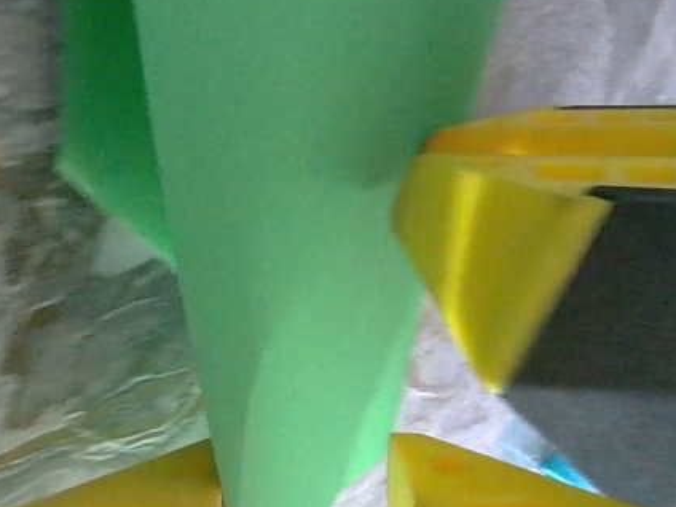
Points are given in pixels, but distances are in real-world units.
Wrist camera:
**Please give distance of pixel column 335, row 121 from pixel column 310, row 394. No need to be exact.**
6 cm.

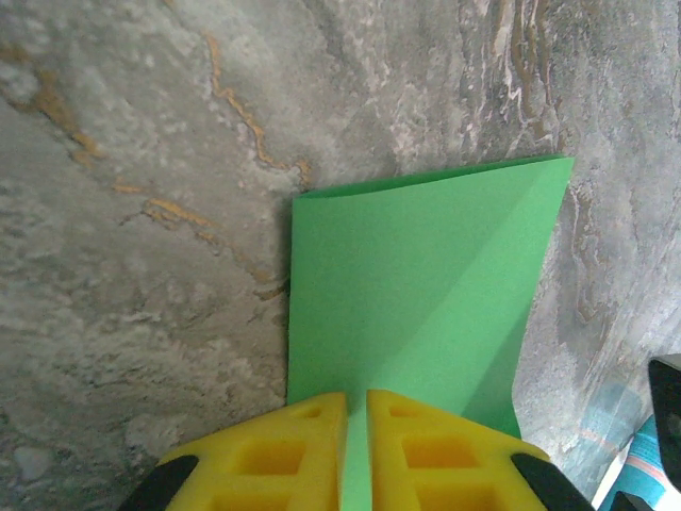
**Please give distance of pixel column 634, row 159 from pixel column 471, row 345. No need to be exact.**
11 cm.

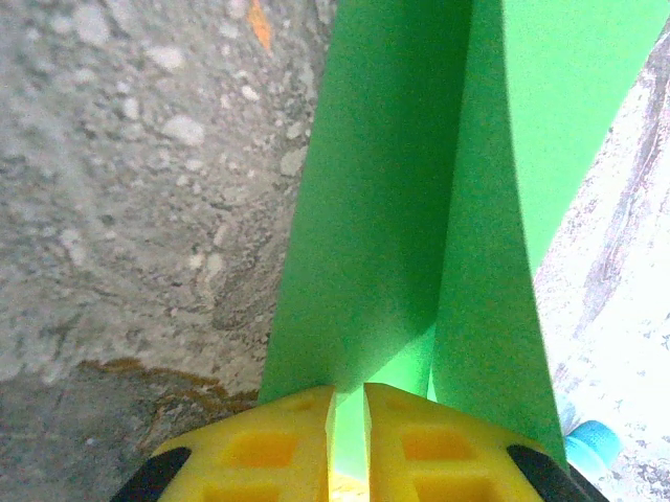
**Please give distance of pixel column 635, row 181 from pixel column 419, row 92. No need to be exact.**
14 cm.

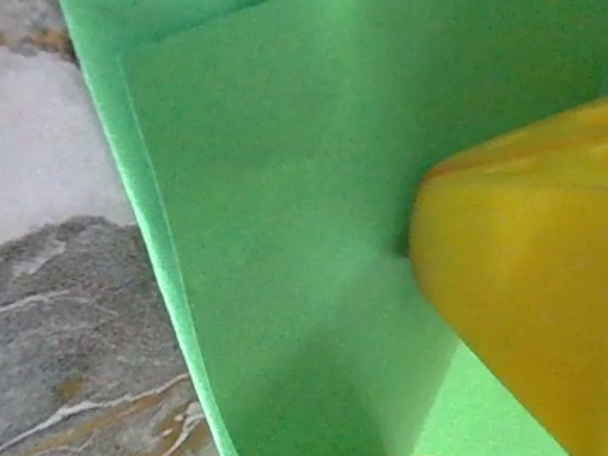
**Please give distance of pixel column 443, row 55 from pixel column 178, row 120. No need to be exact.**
3 cm.

